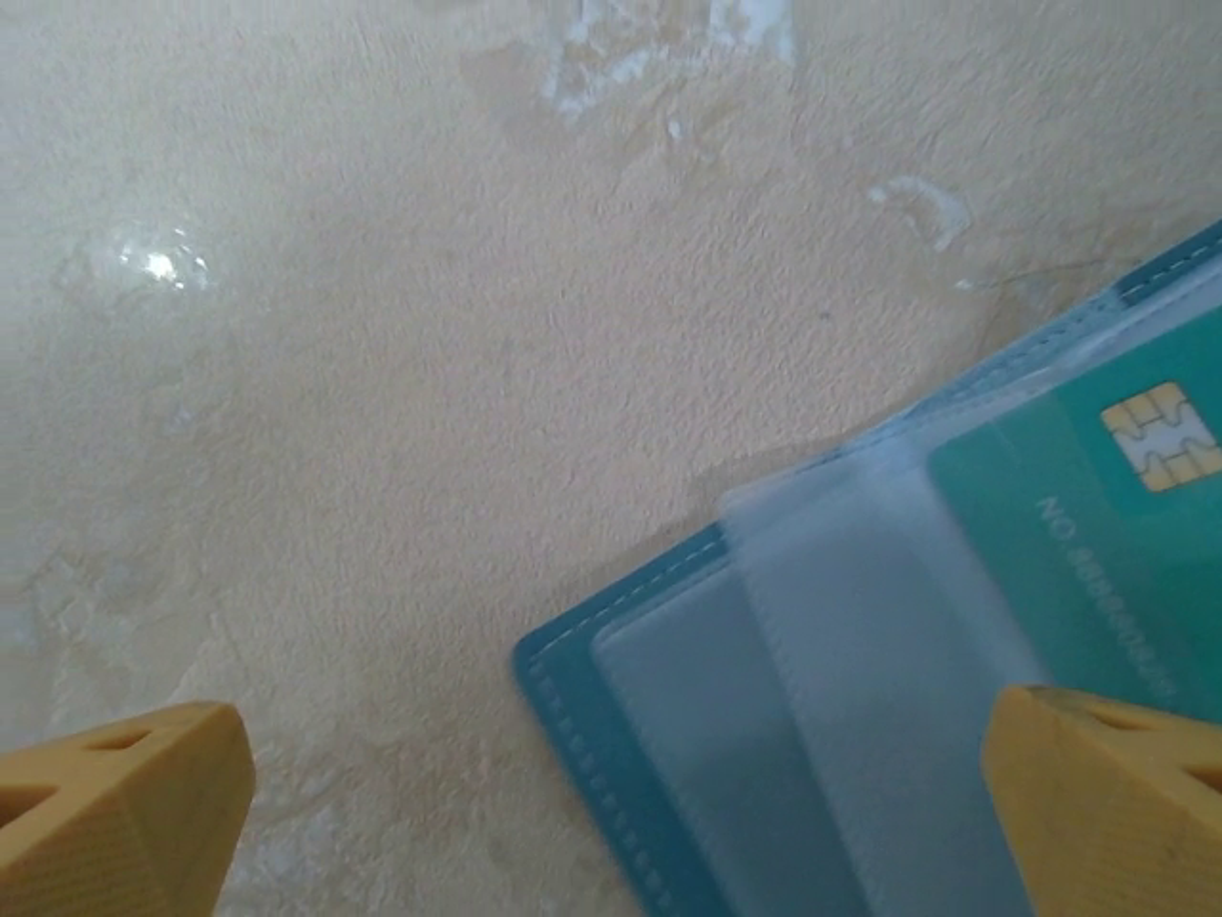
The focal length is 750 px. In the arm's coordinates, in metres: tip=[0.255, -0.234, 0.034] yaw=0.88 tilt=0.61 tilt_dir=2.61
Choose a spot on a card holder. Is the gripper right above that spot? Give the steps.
Card holder: pixel (659, 696)
Going straight down, the gripper lands at: (622, 700)
Error right in the picture ≈ 0.005 m
Error up in the picture ≈ 0.000 m
Picture right, in the arm's axes = (cos(yaw), sin(yaw)) = (cos(0.88), sin(0.88)) = (0.637, 0.771)
Picture up, in the arm's axes = (-sin(yaw), cos(yaw)) = (-0.771, 0.637)
Move = error right * picture right + error up * picture up = 0.005 * (0.637, 0.771) + 0.000 * (-0.771, 0.637) = (0.003, 0.004) m
Target = tip + move = (0.255, -0.234) + (0.003, 0.004) = (0.258, -0.230) m
Distance to move = sqrt(0.003^2 + 0.004^2) = 0.005 m
Lined up (within 0.02 m)? 0.005 < 0.02, so yes
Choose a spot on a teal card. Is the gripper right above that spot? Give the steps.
Teal card: pixel (1083, 495)
Going straight down, the gripper lands at: (622, 700)
Error right in the picture ≈ 0.065 m
Error up in the picture ≈ 0.029 m
Picture right, in the arm's axes = (cos(yaw), sin(yaw)) = (cos(0.88), sin(0.88)) = (0.637, 0.771)
Picture up, in the arm's axes = (-sin(yaw), cos(yaw)) = (-0.771, 0.637)
Move = error right * picture right + error up * picture up = 0.065 * (0.637, 0.771) + 0.029 * (-0.771, 0.637) = (0.019, 0.069) m
Target = tip + move = (0.255, -0.234) + (0.019, 0.069) = (0.274, -0.165) m
Distance to move = sqrt(0.019^2 + 0.069^2) = 0.072 m
Lined up (within 0.02 m)? 0.072 >= 0.02, so no
